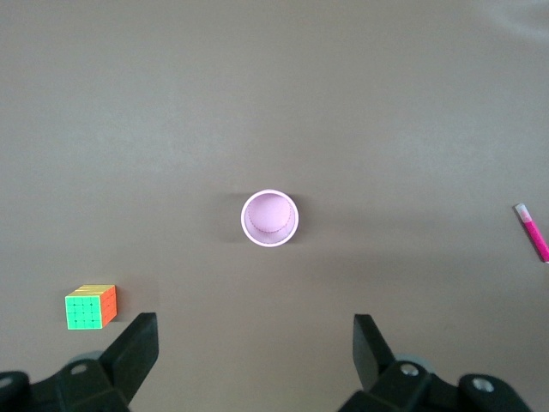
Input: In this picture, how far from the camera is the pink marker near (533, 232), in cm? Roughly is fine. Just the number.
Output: 63
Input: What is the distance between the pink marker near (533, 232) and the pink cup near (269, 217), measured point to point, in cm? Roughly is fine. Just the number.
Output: 51
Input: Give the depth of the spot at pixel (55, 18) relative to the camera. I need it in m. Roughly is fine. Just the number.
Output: 0.57
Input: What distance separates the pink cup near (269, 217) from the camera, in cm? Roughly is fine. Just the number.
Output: 61
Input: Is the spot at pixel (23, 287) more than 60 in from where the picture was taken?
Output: No
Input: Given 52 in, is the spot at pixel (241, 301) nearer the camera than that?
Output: Yes
